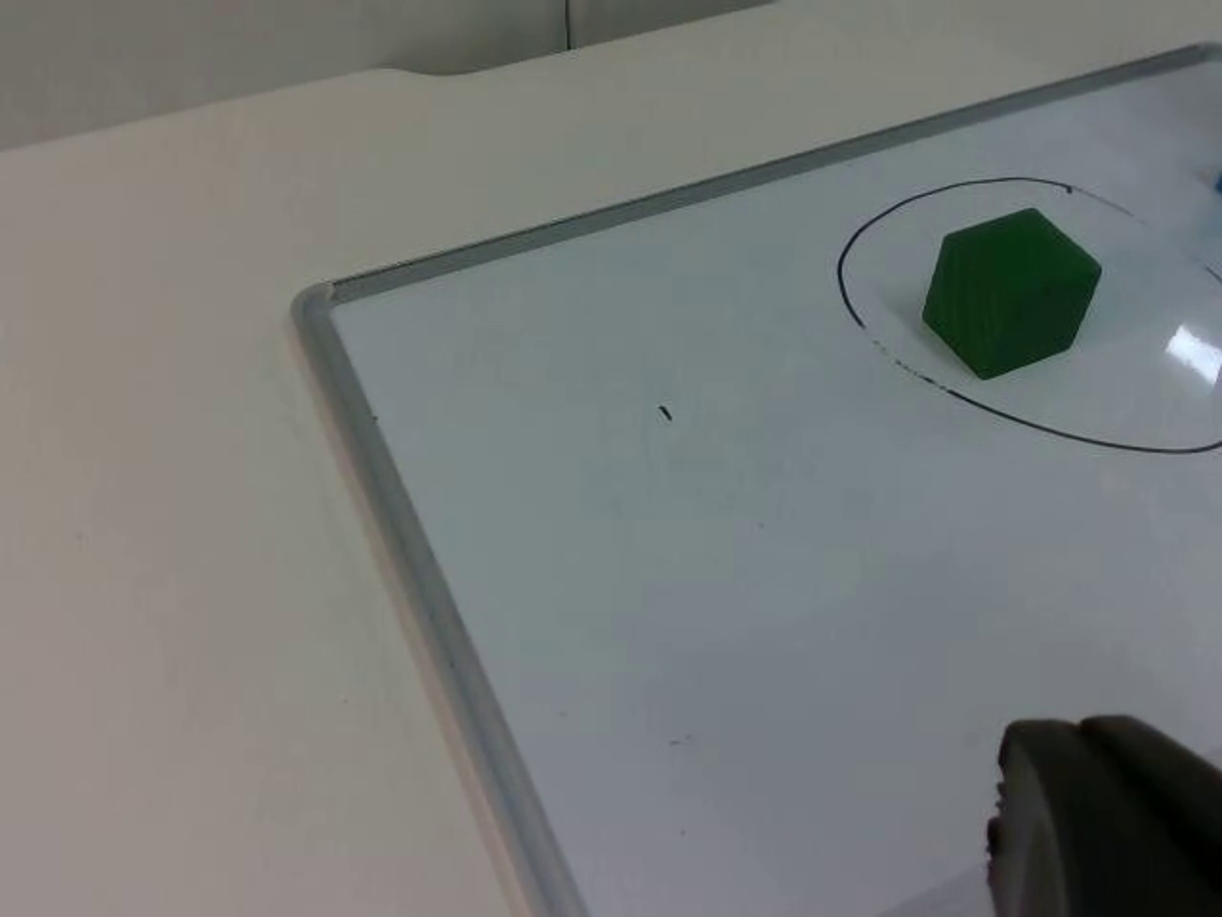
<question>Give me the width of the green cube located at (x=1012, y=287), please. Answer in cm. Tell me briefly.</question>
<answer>The physical width of the green cube located at (x=1012, y=287) comes out to 7.9 cm.</answer>
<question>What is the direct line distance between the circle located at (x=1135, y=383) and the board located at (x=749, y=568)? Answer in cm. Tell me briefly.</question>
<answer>Going straight from the circle located at (x=1135, y=383) to the board located at (x=749, y=568) covers 21.1 cm.</answer>
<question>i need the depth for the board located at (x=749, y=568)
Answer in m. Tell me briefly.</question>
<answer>Along the camera's viewing axis, the board located at (x=749, y=568) is 0.467 m out.</answer>
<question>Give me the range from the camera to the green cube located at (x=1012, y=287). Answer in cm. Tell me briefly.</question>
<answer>Looking through the camera, the green cube located at (x=1012, y=287) is about 50.2 cm away.</answer>
